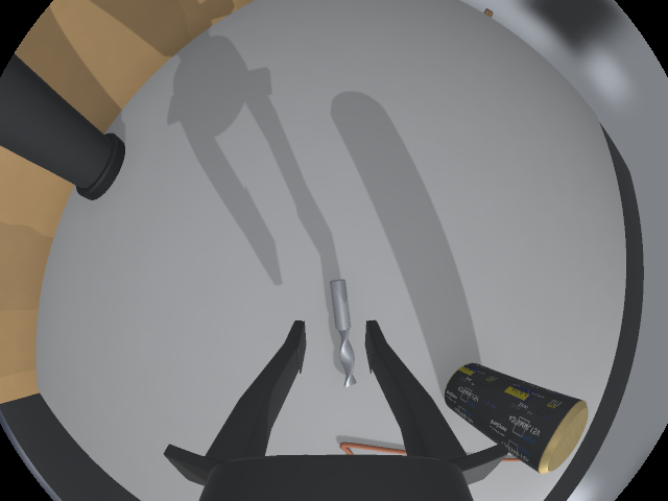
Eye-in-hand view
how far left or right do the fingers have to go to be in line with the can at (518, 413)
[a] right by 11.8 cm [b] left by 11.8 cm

a

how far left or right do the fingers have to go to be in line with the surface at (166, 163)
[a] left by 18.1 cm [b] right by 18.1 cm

a

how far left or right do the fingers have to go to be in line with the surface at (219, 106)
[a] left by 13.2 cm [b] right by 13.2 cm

a

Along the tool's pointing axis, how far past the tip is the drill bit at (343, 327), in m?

0.016 m

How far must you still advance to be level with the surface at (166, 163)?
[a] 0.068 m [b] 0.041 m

a

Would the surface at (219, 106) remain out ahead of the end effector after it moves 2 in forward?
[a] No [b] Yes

b

